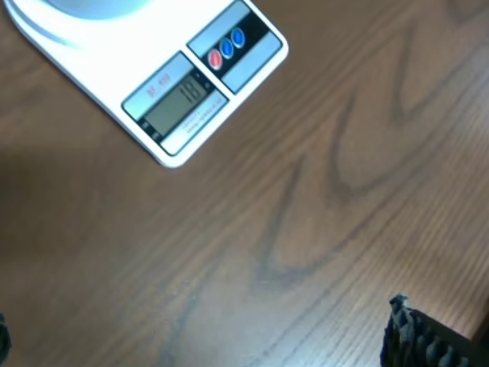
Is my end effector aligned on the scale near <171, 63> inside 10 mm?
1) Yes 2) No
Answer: 2
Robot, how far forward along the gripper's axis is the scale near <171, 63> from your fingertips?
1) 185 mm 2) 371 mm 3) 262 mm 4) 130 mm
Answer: 3
